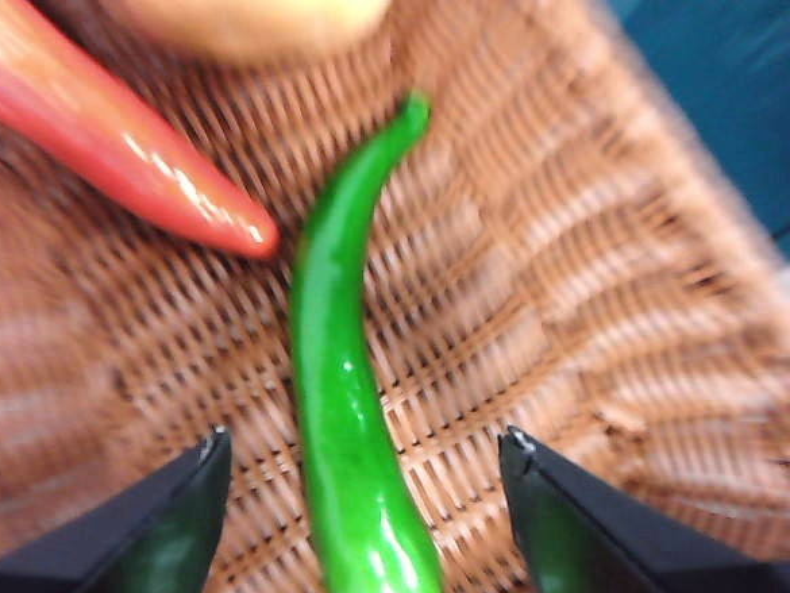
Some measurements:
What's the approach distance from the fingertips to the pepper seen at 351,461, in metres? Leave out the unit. 0.03
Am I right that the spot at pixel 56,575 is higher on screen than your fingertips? No
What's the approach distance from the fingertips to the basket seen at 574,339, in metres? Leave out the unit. 0.07
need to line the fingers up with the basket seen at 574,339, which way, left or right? right
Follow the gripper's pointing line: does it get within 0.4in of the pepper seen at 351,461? No
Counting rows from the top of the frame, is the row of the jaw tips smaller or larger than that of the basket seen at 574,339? Larger
